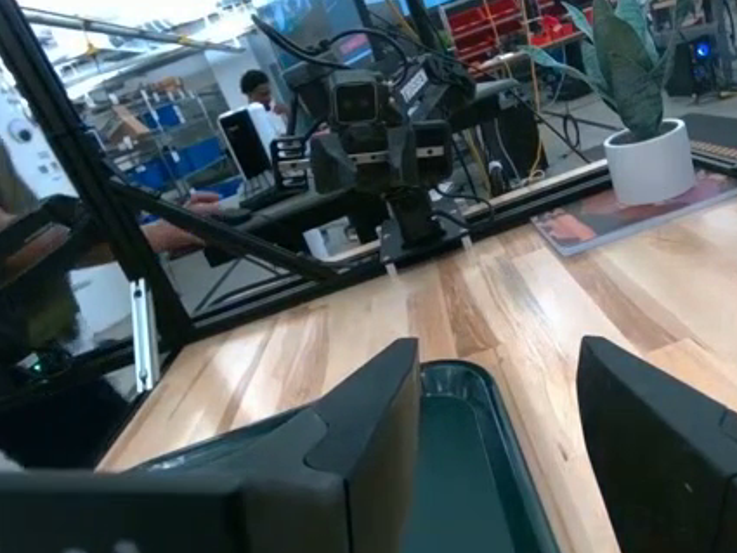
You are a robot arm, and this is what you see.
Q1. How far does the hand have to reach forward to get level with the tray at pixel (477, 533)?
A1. Approximately 14.3 cm.

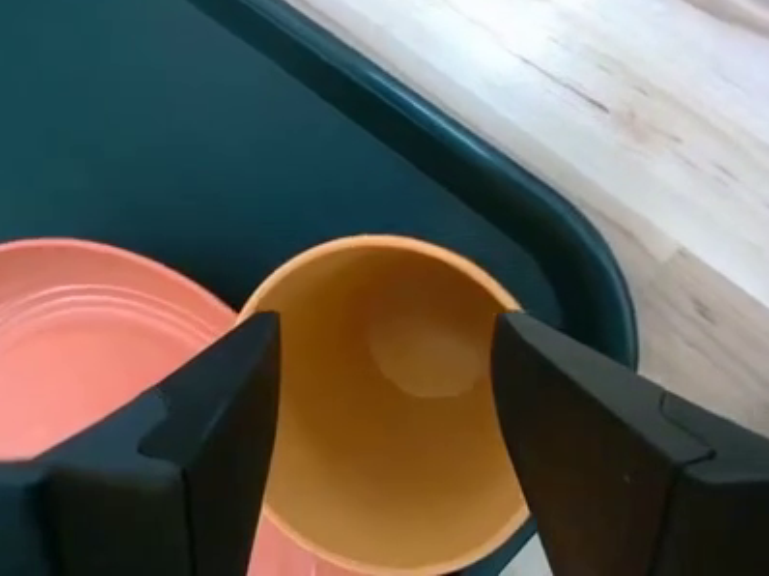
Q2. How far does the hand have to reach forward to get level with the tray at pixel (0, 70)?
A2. Approximately 21.5 cm.

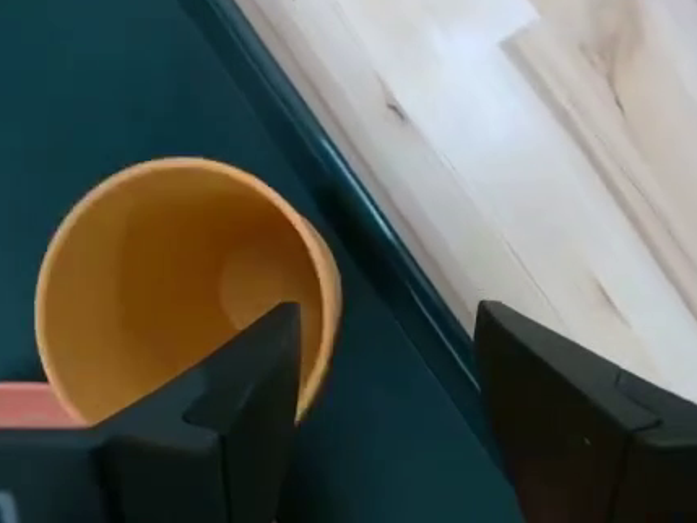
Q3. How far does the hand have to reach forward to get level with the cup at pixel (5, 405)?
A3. Approximately 9.0 cm.

